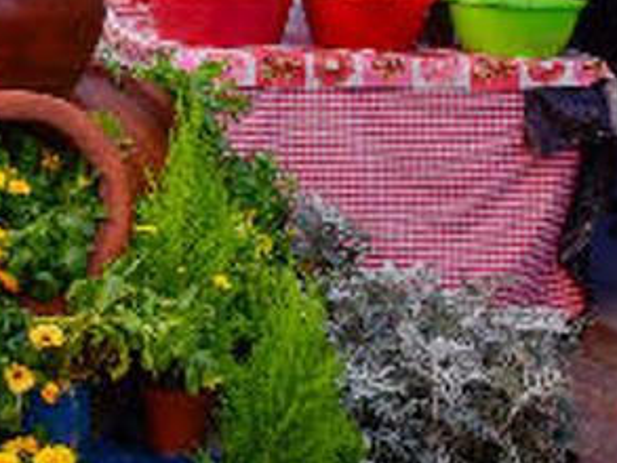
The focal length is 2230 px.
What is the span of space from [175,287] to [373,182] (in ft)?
8.19

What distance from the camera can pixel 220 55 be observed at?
21.4 ft

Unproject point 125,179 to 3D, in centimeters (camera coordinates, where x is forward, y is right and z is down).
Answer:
(439, -36, -10)

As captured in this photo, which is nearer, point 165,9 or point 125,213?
point 125,213

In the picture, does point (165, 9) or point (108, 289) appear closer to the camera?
point (108, 289)

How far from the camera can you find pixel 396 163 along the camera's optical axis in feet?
22.2

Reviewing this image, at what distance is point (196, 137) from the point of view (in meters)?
4.64

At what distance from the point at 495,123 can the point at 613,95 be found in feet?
1.18

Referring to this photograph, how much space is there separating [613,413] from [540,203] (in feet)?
2.80

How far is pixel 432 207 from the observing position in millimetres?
6864

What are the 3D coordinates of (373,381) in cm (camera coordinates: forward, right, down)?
(502, 14, 33)

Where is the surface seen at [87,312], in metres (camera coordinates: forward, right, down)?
(4.15, -0.41, 0.15)

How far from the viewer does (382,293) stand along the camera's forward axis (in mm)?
5428

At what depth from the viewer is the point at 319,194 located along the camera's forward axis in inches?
263

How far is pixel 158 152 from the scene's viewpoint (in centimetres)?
480

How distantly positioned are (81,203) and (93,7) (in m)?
0.41

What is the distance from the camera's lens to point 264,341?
4383 millimetres

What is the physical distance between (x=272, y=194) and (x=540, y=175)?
6.18 feet

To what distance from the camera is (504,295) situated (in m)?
6.95

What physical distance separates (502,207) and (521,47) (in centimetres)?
50
